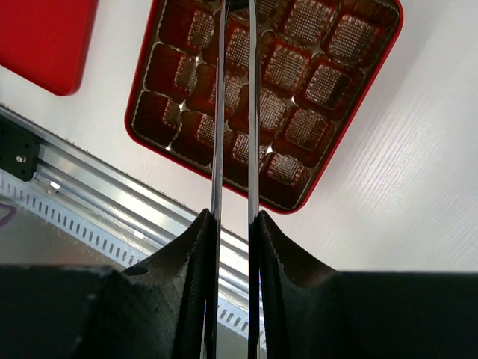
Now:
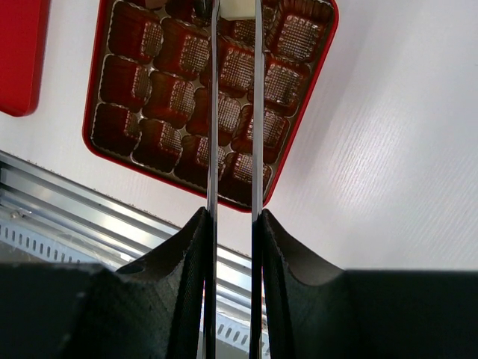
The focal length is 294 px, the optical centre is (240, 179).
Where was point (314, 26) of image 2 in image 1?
[369, 28]
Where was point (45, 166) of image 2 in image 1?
[81, 146]
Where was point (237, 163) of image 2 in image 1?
[274, 162]
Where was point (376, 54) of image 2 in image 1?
[433, 62]
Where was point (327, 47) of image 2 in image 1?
[386, 53]
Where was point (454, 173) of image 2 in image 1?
out of view
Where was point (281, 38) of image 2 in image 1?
[333, 38]
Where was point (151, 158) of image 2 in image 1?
[190, 149]
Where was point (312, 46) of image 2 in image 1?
[365, 49]
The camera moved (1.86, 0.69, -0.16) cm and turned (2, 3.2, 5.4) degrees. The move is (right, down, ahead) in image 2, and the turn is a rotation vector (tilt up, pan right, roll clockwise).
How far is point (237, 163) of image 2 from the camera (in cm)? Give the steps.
Same point in image 1: (274, 162)
Lens distortion: small
Corrected for the turn = (274, 162) rotated by (-2, -3.2, -5.4) degrees = (256, 170)
Shift in x = 256 - 237 = 19 px
Pixels from centre = 256 - 240 = 16 px
Depth = (focal length * move right - pixels from centre * move ahead) / shift = (294 * 1.86 - 16 * (-0.16)) / 19 = (546.84 - (-2.56)) / 19 = 549.4 / 19 = 28.9 cm
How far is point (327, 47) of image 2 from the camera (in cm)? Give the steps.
Same point in image 1: (386, 53)
Lens distortion: small
Corrected for the turn = (386, 53) rotated by (-2, -3.2, -5.4) degrees = (353, 56)
Shift in x = 353 - 327 = 26 px
Pixels from centre = 353 - 240 = 113 px
Depth = (focal length * move right - pixels from centre * move ahead) / shift = (294 * 1.86 - 113 * (-0.16)) / 26 = (546.84 - (-18.08)) / 26 = 564.92 / 26 = 21.7 cm
